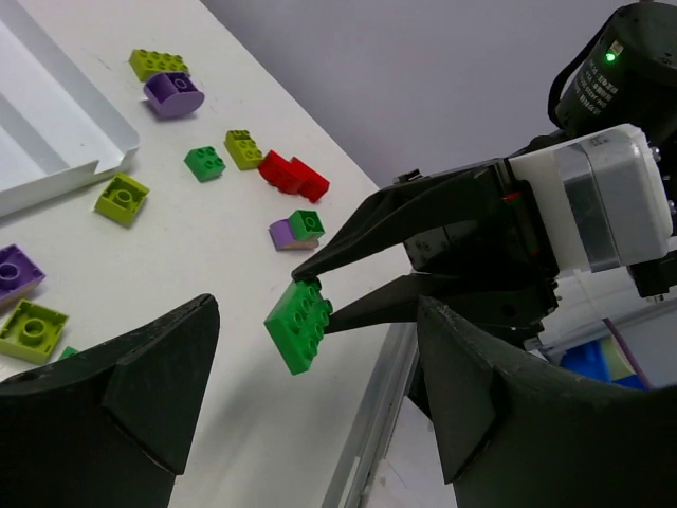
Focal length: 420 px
**Suppose the green square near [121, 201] stays put and the red lego near [315, 185] gets nudged away from it. Seen from the camera, does the red lego near [315, 185] slide right or left?**
right

**If a laser pointer's dot moved from the green square to the red lego near [315, 185] on a screen displaying this picture, would it travel right or left?**
right

**In a 180-degree rotated copy of this photo, is the gripper to the right of the green brick near [32, 332]?**
no

**Suppose someone insists the red lego near [315, 185] is not closer to the camera than the green square. Are they wrong or right?**
right

**Should the operator aim the camera further left or right to frame the white tray near [67, 140] in the middle?**
left

